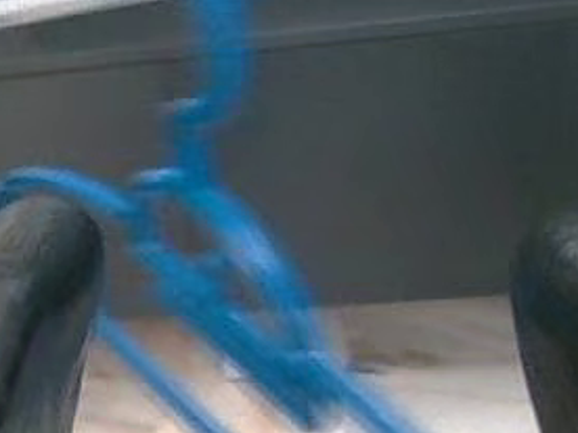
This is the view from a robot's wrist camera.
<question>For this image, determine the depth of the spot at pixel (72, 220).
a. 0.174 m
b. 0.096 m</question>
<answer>b.</answer>
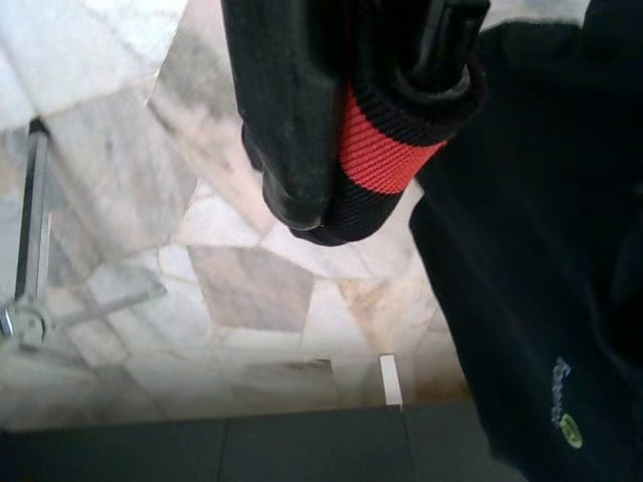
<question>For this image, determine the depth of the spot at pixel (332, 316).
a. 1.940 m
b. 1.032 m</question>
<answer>b.</answer>
